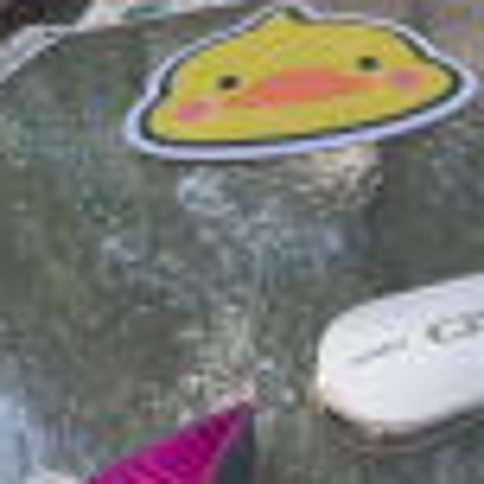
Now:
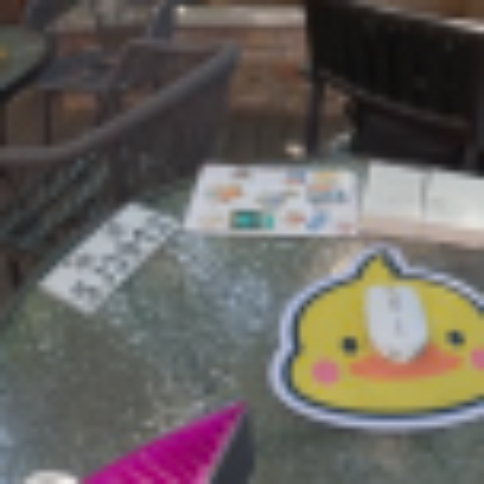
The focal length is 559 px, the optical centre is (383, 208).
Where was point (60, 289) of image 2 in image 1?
out of view
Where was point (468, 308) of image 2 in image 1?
[387, 39]
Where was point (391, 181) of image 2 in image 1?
out of view
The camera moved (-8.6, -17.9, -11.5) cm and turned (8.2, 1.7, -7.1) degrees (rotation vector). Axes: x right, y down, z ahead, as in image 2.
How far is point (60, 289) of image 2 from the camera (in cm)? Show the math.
In image 1: out of view, so can't triangulate
Depth by eye ≈ 51.9 cm
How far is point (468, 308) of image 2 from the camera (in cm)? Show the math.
In image 1: (387, 39)
Lens distortion: too large to triangulate
Depth by eye ≈ 57.4 cm
